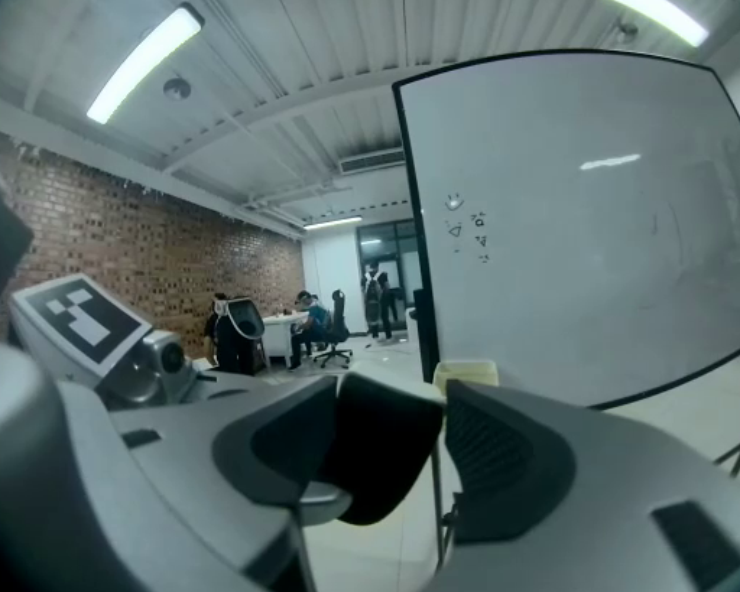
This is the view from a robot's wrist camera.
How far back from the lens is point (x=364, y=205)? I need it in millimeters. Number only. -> 3717
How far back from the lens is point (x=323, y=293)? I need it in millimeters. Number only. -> 4113
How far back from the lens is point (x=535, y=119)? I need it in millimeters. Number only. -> 302
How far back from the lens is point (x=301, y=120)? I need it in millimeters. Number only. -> 1732
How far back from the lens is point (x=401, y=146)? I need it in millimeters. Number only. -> 2308
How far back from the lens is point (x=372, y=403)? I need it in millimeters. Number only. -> 100
